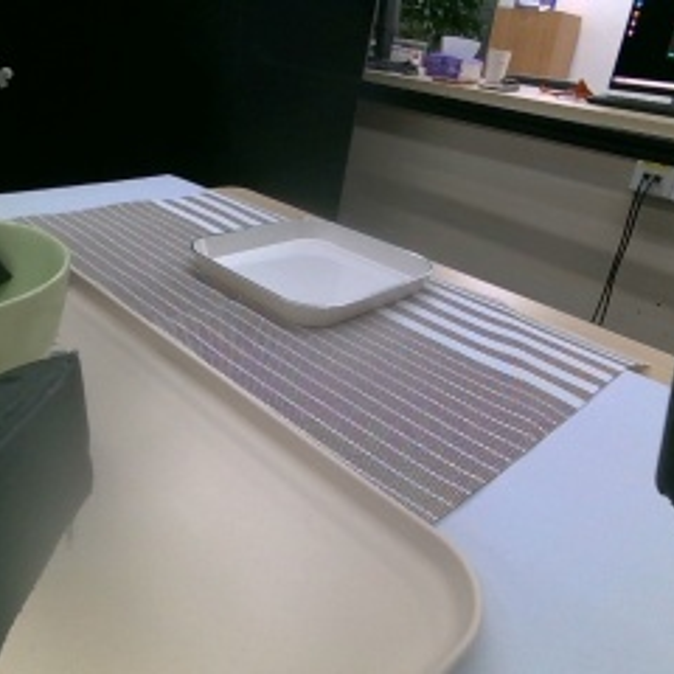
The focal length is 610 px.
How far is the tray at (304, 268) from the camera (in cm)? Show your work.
True size: about 18.1 cm
Edges: (200, 272), (431, 272)
Size in pixels = 431 - 200 = 231 px
Distance from the camera = focal length * true size / size in pixels = 610 * 18.1 / 231 = 47.8 cm
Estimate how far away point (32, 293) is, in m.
0.23
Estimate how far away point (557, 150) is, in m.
1.46
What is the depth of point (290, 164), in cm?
136.6
